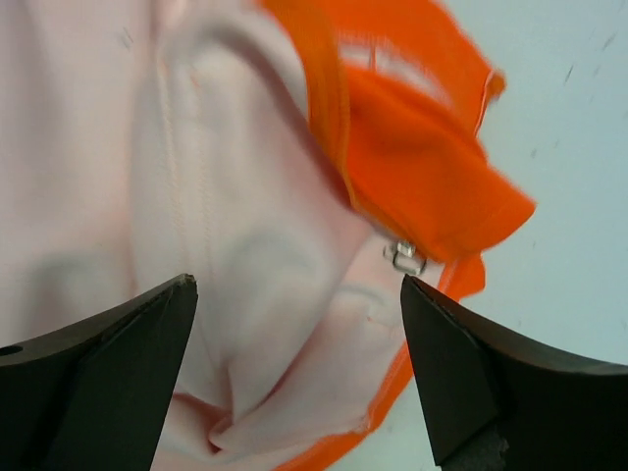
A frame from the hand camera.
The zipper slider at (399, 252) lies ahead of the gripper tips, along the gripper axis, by 3 in.
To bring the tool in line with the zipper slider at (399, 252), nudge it right.
